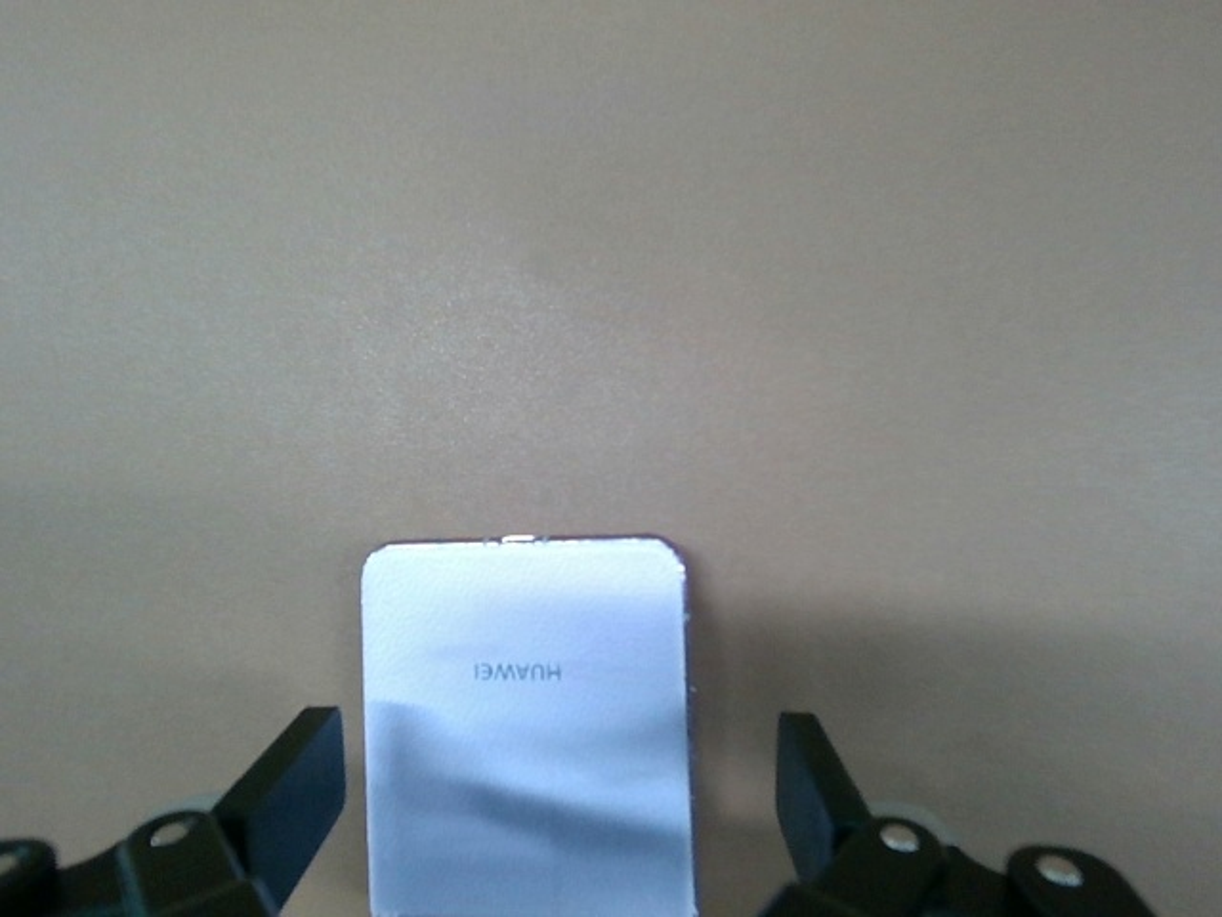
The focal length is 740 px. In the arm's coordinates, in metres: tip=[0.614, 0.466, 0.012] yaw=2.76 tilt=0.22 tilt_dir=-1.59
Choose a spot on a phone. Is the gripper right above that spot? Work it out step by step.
Phone: pixel (527, 744)
Where the gripper would land: (567, 730)
Offset right in the image ≈ -0.008 m
Offset up in the image ≈ -0.002 m
Image right, in the arm's axes = (cos(yaw), sin(yaw)) = (cos(2.76), sin(2.76)) = (-0.928, 0.372)
Image up, in the arm's axes = (-sin(yaw), cos(yaw)) = (-0.372, -0.928)
Move = offset right × image right + offset up × image up = -0.008 × (-0.928, 0.372) + (-0.002) × (-0.372, -0.928) = (0.008, -0.001) m
Goal = tip + move = (0.614, 0.466) + (0.008, -0.001) = (0.622, 0.465) m
Distance to move = √(0.008² + (-0.001)²) = 0.008 m
Lined up (within 0.02 m)? 0.008 < 0.02, so yes
